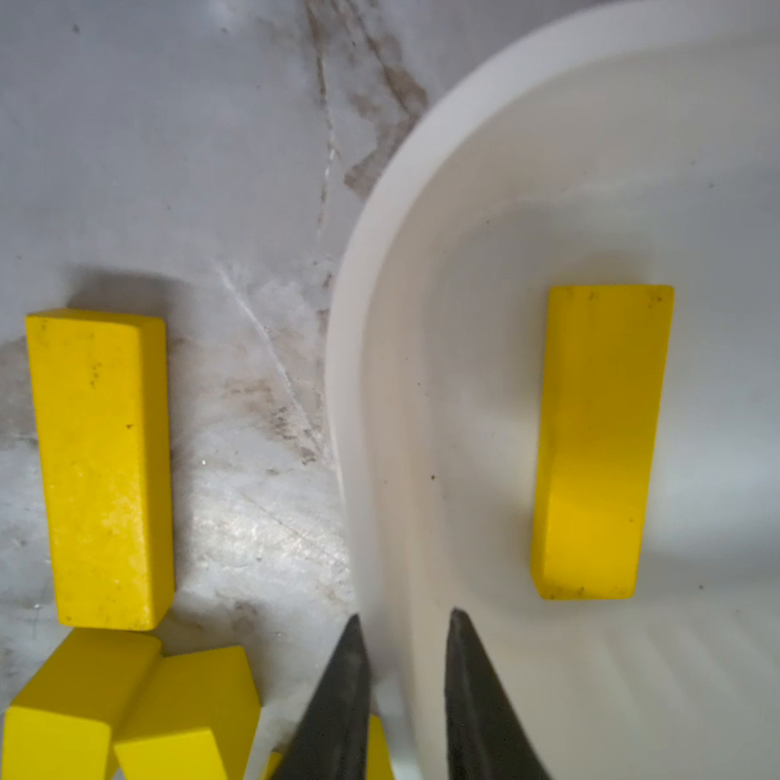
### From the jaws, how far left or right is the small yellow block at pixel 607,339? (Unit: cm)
5cm to the right, roughly.

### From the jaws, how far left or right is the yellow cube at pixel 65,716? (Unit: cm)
10cm to the left, roughly.

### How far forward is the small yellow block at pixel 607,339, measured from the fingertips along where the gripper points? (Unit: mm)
About 47mm.

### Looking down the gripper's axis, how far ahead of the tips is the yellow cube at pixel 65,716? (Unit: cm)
Roughly 1cm.

